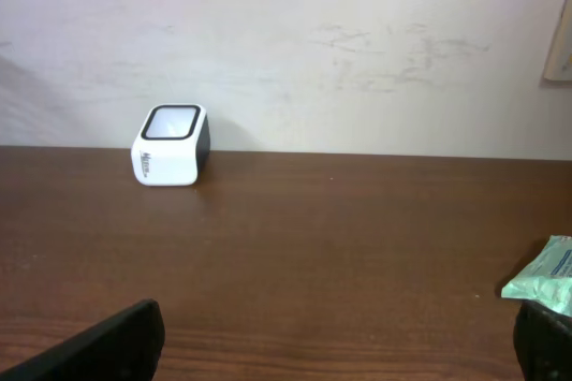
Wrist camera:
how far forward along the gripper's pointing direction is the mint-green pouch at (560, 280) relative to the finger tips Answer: 17.5cm
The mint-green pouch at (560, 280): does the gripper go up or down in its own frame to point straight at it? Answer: down
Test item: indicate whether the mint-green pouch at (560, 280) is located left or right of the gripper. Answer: right
